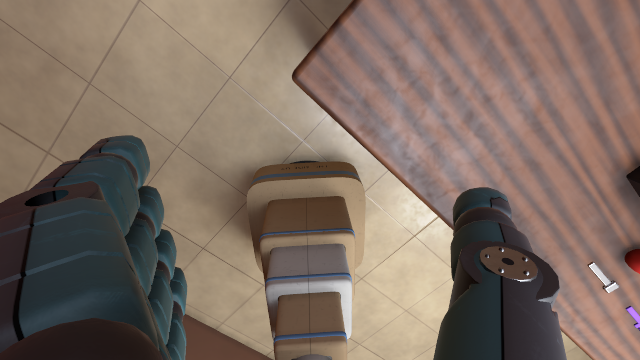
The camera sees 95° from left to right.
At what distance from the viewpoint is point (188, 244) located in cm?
155.3

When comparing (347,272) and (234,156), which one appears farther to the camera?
(234,156)

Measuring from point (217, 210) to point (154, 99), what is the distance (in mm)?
571

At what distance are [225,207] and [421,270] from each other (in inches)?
44.98

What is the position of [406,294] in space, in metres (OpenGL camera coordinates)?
(0.519, -0.686, -1.778)

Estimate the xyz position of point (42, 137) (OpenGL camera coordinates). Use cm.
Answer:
(-119.9, 18.4, -128.1)

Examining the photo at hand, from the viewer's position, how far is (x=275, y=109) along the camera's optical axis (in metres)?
1.276

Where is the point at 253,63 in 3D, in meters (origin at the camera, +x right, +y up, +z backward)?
(-0.268, 0.469, -1.194)

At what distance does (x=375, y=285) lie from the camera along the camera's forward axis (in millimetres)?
1736

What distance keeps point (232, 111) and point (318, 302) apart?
2.815ft

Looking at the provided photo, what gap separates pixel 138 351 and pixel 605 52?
71.0cm

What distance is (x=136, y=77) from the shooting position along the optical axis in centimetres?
119.6

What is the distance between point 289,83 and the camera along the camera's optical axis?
4.046ft

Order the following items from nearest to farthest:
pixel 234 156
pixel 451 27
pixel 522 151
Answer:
pixel 451 27
pixel 522 151
pixel 234 156

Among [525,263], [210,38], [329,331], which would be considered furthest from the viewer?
[210,38]

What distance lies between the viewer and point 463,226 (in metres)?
0.141

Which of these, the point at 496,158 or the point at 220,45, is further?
the point at 220,45

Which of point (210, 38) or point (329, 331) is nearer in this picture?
point (329, 331)

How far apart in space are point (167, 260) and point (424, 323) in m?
2.082

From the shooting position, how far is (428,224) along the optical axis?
1.568 meters

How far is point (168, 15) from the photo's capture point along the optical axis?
111.0cm

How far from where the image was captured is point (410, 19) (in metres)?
0.456

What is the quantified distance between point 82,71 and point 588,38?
5.110 ft
